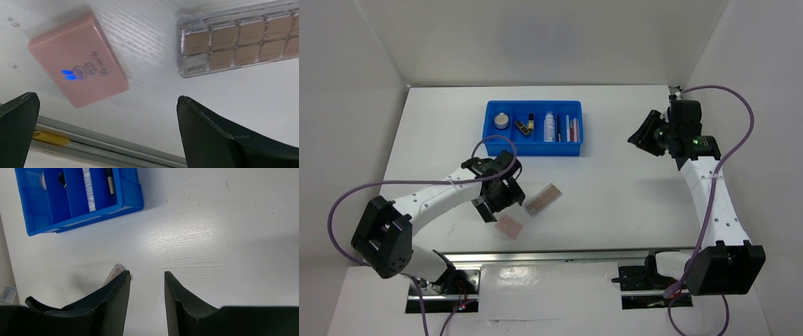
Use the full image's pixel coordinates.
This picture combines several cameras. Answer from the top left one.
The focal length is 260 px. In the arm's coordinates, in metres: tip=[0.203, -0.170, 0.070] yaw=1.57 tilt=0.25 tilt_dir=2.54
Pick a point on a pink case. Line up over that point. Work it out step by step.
Pink case: at (78, 65)
Where the gripper would land: (98, 48)
Error right in the image ≈ -0.016 m
Error up in the image ≈ -0.015 m
Image right, in the arm's axes = (cos(yaw), sin(yaw)) = (cos(1.57), sin(1.57)) = (0.001, 1.000)
Image up, in the arm's axes = (-sin(yaw), cos(yaw)) = (-1.000, 0.001)
Move = error right × image right + error up × image up = -0.016 × (0.001, 1.000) + (-0.015) × (-1.000, 0.001) = (0.015, -0.016) m
New position = tip + move = (0.203, -0.170) + (0.015, -0.016) = (0.218, -0.186) m
Length of the move = √(0.015² + (-0.016)²) = 0.022 m
Lined up before moving (within 0.02 m)? 0.022 ≥ 0.02, so no
